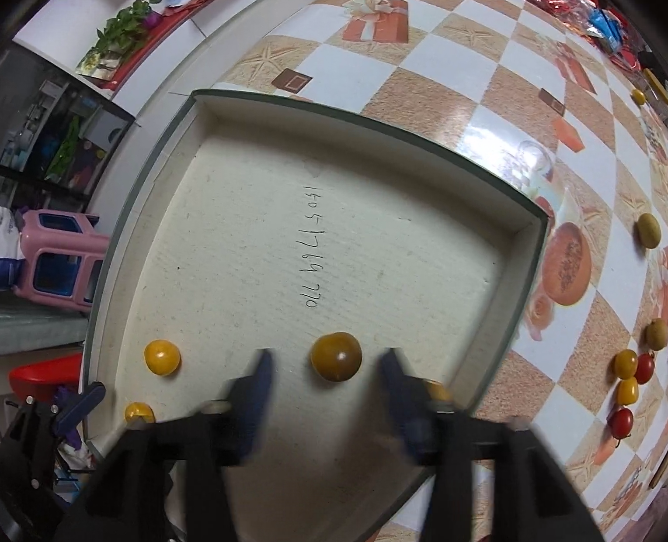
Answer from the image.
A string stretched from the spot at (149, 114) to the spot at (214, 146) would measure 53.3 inches.
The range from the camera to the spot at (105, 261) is 4.7 inches.
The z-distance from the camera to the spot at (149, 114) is 36.9 inches.
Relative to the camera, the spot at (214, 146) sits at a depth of 6.0 inches.
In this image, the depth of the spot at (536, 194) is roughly 4.8 inches.
